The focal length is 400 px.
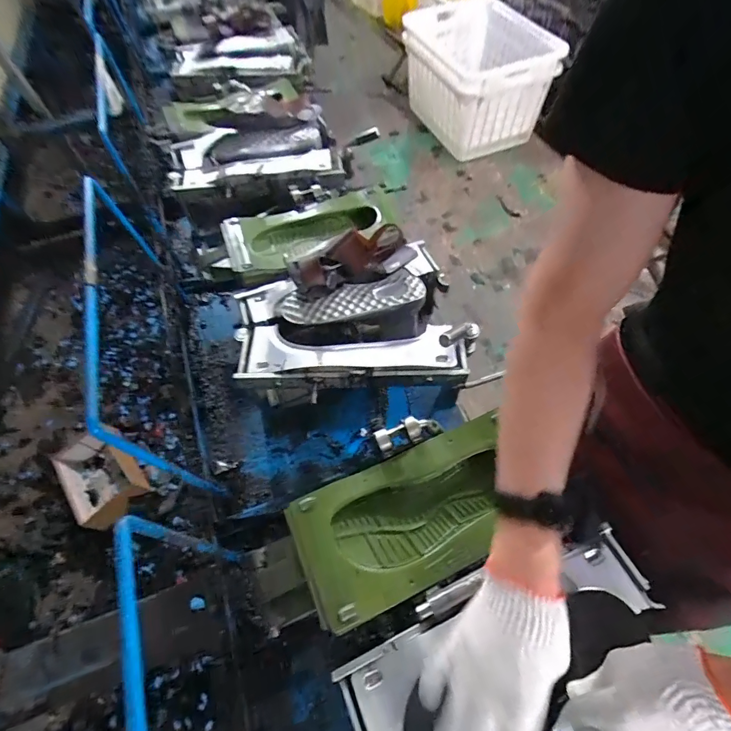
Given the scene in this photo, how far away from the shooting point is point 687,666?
1.204ft

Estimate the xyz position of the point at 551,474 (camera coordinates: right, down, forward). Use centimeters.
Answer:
(18.7, 10.9, 40.2)

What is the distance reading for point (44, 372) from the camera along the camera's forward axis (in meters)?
2.065

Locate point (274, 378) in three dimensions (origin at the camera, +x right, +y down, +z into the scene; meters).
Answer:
(-0.153, 0.022, 0.677)

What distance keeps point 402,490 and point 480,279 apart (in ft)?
5.070

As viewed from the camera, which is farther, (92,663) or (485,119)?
(485,119)

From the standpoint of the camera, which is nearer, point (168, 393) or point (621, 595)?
point (621, 595)

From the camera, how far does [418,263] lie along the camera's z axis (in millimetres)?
756

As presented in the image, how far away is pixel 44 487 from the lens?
162.7 centimetres

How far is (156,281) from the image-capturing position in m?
2.431

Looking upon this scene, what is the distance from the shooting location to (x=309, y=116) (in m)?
1.150

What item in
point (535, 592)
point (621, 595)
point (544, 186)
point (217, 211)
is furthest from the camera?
point (544, 186)

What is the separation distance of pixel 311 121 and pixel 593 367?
1074 millimetres

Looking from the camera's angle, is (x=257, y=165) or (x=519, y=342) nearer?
(x=519, y=342)

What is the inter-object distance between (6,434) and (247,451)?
1745 mm

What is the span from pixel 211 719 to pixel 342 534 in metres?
1.084

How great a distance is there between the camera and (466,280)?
6.324 feet

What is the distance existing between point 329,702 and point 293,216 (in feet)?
2.903

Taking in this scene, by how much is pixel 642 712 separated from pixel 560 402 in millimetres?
279

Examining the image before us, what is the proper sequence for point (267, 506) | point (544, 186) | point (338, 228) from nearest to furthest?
point (267, 506)
point (338, 228)
point (544, 186)

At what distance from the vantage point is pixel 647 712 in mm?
353

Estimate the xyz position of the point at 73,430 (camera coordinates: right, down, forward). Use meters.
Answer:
(-1.213, 0.269, 1.667)

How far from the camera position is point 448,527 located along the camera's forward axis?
1.859 feet
